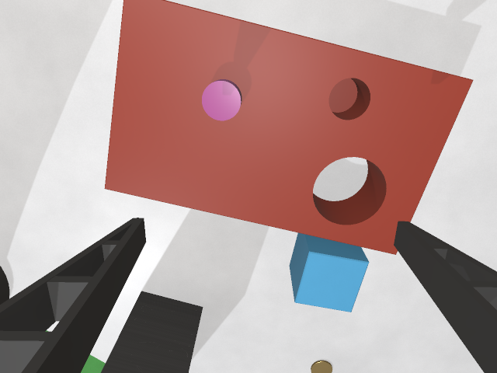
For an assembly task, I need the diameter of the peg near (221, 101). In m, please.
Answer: 0.020 m
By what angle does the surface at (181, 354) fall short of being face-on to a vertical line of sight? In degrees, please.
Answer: 90 deg
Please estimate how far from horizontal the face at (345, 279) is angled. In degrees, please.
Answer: 0 deg
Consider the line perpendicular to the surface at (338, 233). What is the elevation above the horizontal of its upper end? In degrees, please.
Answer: 90 deg
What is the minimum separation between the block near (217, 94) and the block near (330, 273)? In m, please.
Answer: 0.006 m
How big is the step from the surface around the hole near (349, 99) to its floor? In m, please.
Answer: 0.027 m
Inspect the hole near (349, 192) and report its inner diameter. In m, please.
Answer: 0.044 m
